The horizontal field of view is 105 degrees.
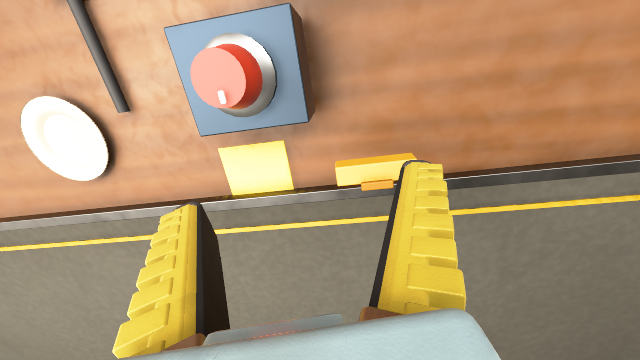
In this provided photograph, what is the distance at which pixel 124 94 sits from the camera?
377 mm

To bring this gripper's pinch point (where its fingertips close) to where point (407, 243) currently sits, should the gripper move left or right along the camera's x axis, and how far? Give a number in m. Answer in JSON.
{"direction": "right", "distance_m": 0.036}

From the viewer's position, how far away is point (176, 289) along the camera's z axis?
78 millimetres

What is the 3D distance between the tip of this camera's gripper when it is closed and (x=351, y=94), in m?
0.258

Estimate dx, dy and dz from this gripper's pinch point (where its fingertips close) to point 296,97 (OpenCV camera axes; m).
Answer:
(-0.018, -0.107, 0.144)

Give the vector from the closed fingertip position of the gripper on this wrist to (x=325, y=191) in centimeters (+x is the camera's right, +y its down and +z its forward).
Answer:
(1.8, 0.5, 25.7)

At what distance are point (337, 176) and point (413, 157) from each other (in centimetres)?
8.6

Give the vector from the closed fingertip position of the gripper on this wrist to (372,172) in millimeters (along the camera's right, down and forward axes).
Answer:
(68, -22, 140)

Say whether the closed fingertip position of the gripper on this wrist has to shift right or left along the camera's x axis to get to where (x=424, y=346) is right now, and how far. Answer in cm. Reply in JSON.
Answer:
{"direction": "right", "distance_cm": 2.6}

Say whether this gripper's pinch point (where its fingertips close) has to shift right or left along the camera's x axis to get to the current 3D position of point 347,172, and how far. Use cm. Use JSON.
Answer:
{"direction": "right", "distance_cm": 4.0}

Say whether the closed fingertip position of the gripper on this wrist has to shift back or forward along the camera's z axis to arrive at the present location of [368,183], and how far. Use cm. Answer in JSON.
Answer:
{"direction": "forward", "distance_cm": 14.0}

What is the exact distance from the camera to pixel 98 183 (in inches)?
17.57

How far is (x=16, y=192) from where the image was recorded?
1.536 feet

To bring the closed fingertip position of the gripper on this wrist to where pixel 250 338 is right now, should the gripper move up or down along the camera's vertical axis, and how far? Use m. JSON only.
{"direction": "down", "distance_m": 0.018}

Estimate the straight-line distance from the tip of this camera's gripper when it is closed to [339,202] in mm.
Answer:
1263

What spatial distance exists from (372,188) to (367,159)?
35mm

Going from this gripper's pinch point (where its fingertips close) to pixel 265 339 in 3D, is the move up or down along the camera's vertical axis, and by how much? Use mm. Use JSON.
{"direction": "down", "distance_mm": 17}

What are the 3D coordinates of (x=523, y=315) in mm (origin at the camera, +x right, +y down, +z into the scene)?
(1334, 889, 1632)

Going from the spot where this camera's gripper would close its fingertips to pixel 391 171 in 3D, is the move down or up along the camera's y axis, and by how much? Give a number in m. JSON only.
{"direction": "up", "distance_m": 0.023}
